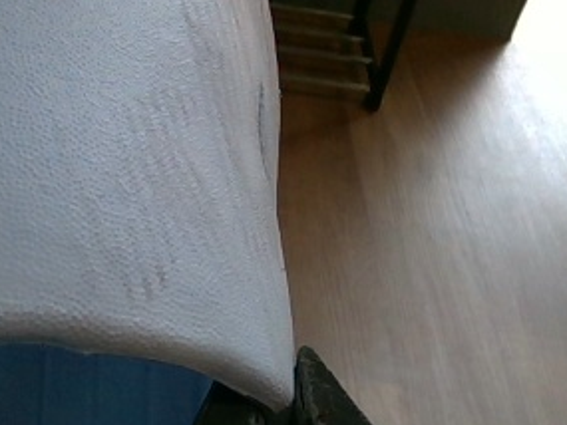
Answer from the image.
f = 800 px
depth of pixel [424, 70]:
105.9 centimetres
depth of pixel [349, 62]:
99.8 centimetres
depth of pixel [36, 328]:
6.7 centimetres
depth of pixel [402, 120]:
96.0 centimetres
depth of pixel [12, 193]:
7.0 centimetres
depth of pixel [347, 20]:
107.8 centimetres
